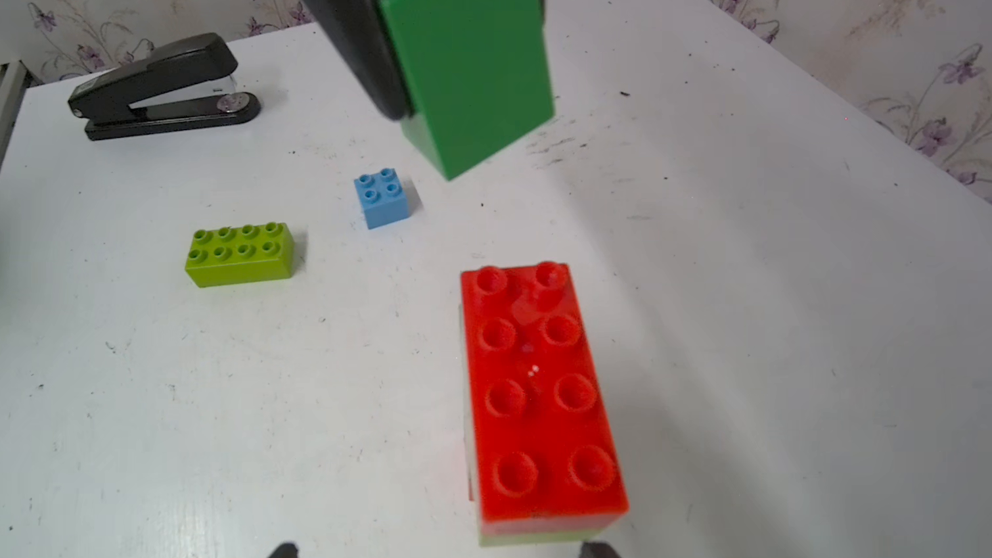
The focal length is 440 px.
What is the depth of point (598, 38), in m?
0.448
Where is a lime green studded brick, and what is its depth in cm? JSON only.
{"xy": [249, 252], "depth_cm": 28.9}
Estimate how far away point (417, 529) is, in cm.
21.9
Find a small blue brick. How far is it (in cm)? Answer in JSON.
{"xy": [380, 192], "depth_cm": 31.8}
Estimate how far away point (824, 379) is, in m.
0.249
